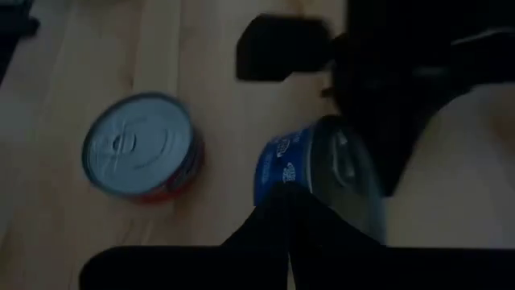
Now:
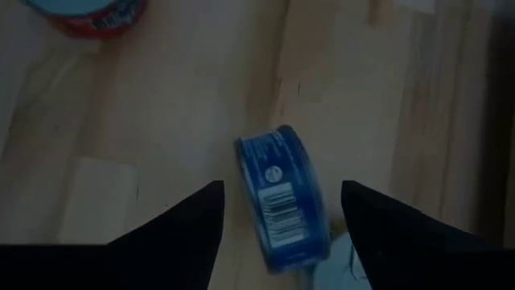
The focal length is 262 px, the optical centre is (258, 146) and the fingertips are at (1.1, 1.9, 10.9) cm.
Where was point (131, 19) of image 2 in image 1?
[195, 170]
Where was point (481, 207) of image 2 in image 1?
out of view
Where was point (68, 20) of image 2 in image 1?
[148, 193]
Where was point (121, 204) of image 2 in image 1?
out of view
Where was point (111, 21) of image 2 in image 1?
[180, 179]
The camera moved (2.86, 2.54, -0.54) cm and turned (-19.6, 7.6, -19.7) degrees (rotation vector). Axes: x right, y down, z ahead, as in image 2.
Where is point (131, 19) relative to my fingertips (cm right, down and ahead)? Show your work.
In image 1: (195, 170)
Lens distortion: small
Corrected for the turn = (195, 170) rotated by (19.6, -7.6, 19.7) degrees = (165, 48)
Parallax in x = 165 - 131 = 34 px
Pixels from centre = 165 - 258 = -93 px
Depth = (focal length * move right - pixels from centre * move ahead) / parallax = (262 * 2.86 - (-93) * (-0.54)) / 34 = (749.32 - 50.22) / 34 = 699.1 / 34 = 20.6 cm
Right of the camera ≈ -10.1 cm
Down from the camera ≈ -10.1 cm
Offset = (right, down, depth) - fingertips = (-10.1, -10.1, 20.6) - (1.1, 1.9, 10.9) = (-11.2, -12.0, 9.7) cm
Between the fingers? no
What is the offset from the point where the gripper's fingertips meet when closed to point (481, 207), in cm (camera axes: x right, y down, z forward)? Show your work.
In image 1: out of view, so can't triangulate
Depth ≈ 22.7 cm
Right of the camera ≈ 19.6 cm
Down from the camera ≈ 5.4 cm
Offset = (right, down, depth) - fingertips = (19.6, 5.4, 22.7) - (1.1, 1.9, 10.9) = (18.5, 3.5, 11.8) cm
Between the fingers? no
